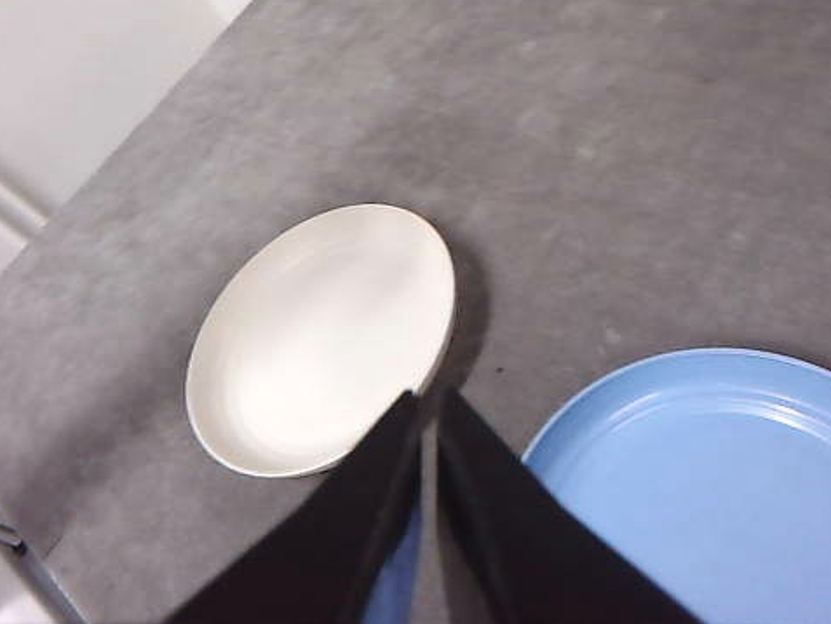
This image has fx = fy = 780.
Would the NumPy slice img[:, img.shape[1] // 2:] include the part of the blue plate at x=765, y=488?

yes

Relative to the blue plate at x=765, y=488, is the camera's pointing error a rightward one?

no

